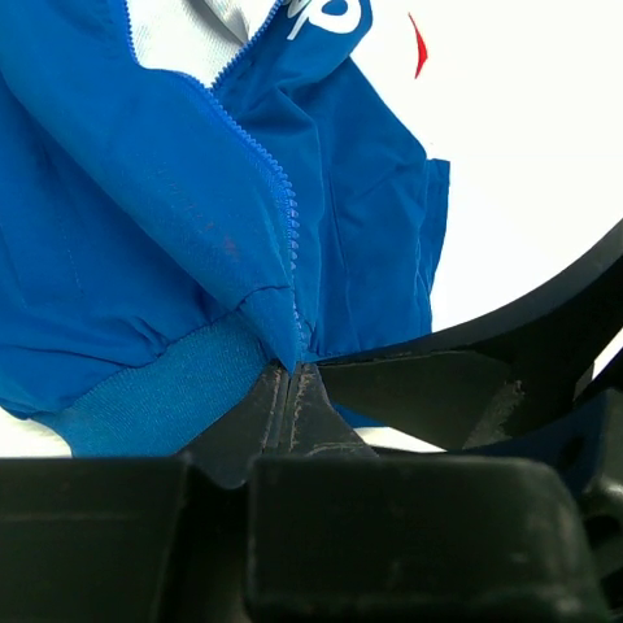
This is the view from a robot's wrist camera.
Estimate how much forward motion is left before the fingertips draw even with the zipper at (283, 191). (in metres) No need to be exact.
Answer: 0.06 m.
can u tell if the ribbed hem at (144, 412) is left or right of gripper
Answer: Left.
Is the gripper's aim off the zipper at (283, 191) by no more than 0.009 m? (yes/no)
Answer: No.
